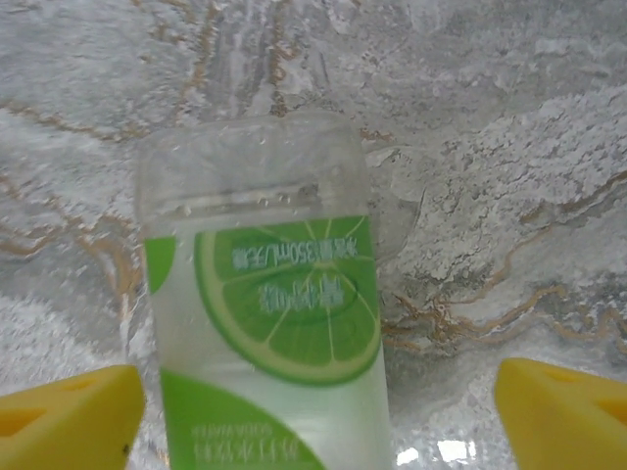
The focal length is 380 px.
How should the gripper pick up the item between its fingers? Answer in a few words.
Grip its sides gently, without squeezing hard.

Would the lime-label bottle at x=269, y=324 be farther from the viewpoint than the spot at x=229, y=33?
No

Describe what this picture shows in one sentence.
A clear plastic bottle with a green label showing a citrus slice is on a grey, marble-patterned surface, with two yellow gripper fingertips at the lower edges of the view.

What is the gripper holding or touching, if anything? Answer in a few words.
Nothing; its fingers are open.

